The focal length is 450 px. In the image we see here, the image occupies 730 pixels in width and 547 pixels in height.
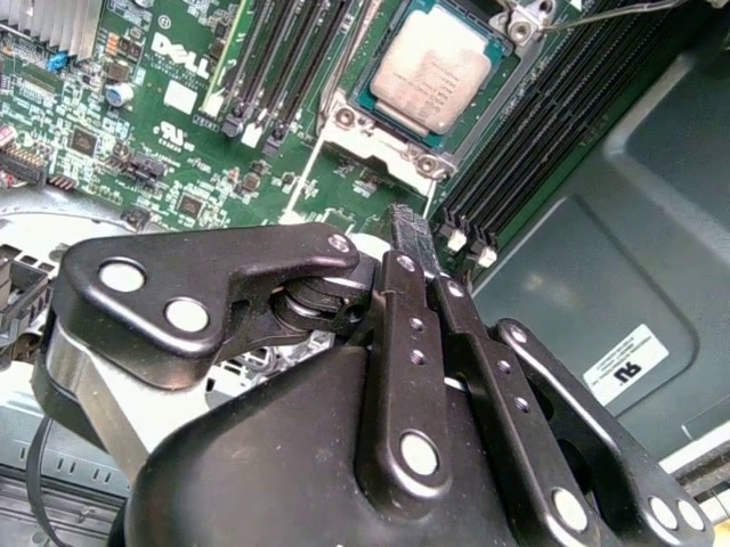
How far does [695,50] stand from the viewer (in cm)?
19.5

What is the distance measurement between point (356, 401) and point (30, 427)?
0.743ft

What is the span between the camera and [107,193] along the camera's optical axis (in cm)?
23.9

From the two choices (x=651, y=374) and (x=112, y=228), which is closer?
(x=651, y=374)

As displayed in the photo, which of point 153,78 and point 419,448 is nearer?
point 419,448

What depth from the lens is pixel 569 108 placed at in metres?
0.21

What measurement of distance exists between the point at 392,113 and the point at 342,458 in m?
0.17

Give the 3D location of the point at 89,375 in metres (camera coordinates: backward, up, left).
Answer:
(-0.069, -0.016, 0.042)

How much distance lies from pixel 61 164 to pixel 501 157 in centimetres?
22.4

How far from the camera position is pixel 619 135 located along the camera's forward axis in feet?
0.70

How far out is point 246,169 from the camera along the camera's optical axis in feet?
0.76

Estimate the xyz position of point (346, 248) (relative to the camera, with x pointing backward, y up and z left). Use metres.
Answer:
(-0.116, 0.006, 0.005)

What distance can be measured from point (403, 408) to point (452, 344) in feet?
0.13

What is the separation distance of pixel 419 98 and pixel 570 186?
9.1cm

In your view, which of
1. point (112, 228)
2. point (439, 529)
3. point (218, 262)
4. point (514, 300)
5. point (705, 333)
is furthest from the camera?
point (112, 228)

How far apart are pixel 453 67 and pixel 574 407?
0.15 metres

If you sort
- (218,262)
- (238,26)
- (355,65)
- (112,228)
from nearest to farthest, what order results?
(218,262)
(238,26)
(355,65)
(112,228)

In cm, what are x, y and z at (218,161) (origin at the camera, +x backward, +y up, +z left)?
(-22.8, 5.6, 7.4)

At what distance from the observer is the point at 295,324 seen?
11.2cm

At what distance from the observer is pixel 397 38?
18.7 centimetres

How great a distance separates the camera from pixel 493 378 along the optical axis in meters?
0.09

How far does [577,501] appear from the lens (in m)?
0.07

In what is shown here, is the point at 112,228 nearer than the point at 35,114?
No
